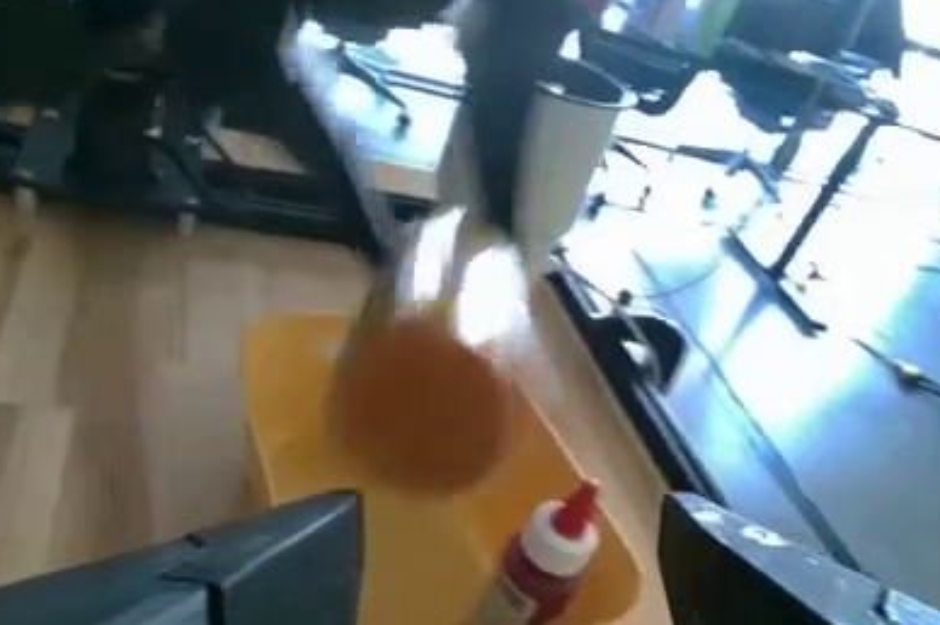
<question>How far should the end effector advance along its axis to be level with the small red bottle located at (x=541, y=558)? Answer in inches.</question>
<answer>about 6.7 in</answer>
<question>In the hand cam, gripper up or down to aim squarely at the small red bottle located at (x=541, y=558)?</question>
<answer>down</answer>
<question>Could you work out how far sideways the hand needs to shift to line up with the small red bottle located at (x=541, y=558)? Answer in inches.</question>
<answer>1.0 in right</answer>
